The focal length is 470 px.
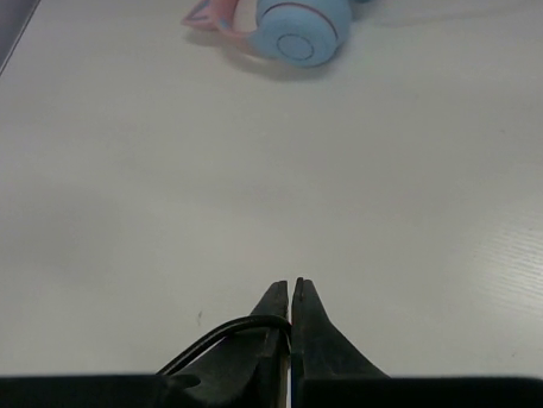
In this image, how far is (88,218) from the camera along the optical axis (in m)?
0.493

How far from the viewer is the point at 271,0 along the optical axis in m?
0.398

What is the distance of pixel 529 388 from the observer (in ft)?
0.101

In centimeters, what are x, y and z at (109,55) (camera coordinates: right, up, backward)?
(-18.6, 17.2, -57.0)

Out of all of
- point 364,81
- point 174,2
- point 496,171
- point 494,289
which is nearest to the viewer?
point 494,289

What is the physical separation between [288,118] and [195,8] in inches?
6.58

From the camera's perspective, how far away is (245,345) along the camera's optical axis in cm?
9.1

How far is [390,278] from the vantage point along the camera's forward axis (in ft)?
1.140

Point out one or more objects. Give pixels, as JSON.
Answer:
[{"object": "black cable", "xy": [221, 332]}]

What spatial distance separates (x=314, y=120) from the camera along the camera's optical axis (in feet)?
1.396

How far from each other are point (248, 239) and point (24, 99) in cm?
37.9

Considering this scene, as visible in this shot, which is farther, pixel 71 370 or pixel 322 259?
pixel 71 370

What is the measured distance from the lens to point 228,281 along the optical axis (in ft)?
1.319

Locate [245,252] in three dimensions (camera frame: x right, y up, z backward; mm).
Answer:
(-22, -42, -406)

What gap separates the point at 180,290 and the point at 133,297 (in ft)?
0.162

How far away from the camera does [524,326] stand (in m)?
0.298

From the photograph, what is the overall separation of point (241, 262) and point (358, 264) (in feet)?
0.335

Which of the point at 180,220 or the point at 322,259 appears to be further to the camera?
the point at 180,220
